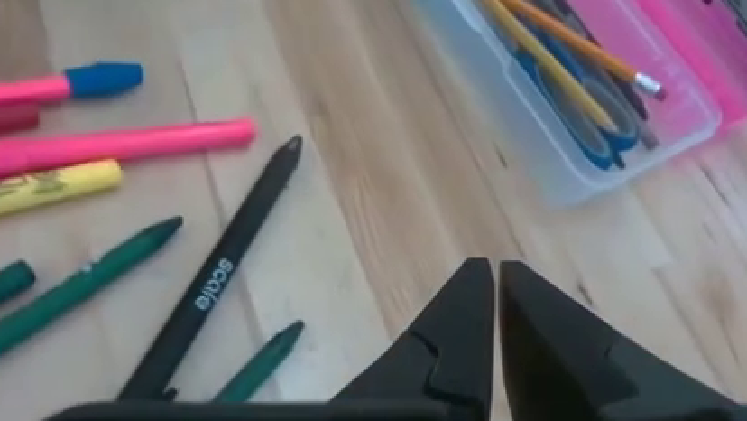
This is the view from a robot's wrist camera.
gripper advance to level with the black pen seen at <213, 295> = 0.063 m
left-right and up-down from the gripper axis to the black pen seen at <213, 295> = Left by 0.082 m, down by 0.042 m
